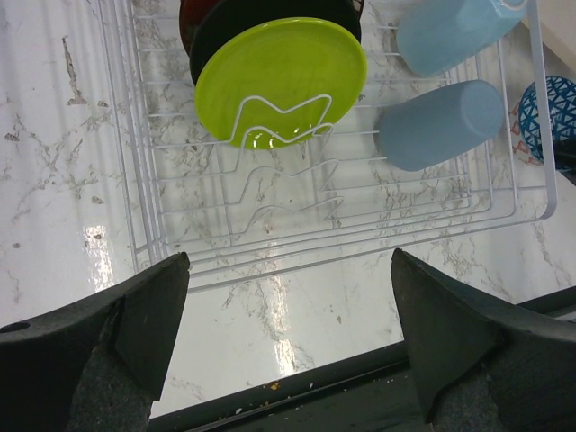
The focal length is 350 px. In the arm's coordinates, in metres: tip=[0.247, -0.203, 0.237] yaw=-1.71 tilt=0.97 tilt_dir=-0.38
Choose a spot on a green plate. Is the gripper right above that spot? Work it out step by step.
Green plate: pixel (280, 82)
Going straight down, the gripper lands at: (218, 246)
Gap right in the picture ~ 0.035 m
Gap up in the picture ~ 0.134 m
Picture right, in the arm's axes = (cos(yaw), sin(yaw)) = (cos(-1.71), sin(-1.71)) = (-0.139, -0.990)
Picture up, in the arm's axes = (-sin(yaw), cos(yaw)) = (0.990, -0.139)
Move = gap right * picture right + gap up * picture up = 0.035 * (-0.139, -0.990) + 0.134 * (0.990, -0.139) = (0.128, -0.053) m
New position = tip + move = (0.247, -0.203) + (0.128, -0.053) = (0.375, -0.256) m
Length of the move = sqrt(0.128**2 + (-0.053)**2) = 0.139 m
Lined up (within 0.02 m)? 0.139 >= 0.02, so no
